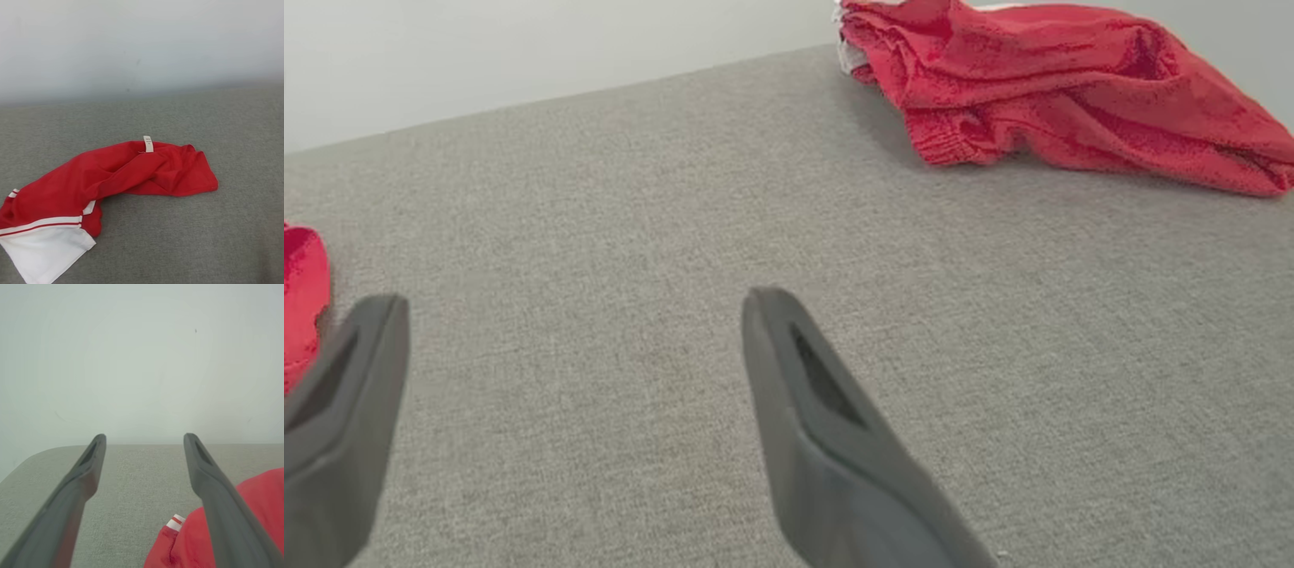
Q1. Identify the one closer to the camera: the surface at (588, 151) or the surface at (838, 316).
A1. the surface at (838, 316)

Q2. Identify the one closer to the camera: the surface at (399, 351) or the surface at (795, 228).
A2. the surface at (399, 351)

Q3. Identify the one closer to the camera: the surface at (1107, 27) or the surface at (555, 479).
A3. the surface at (555, 479)

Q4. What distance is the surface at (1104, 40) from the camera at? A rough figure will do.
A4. 33cm.

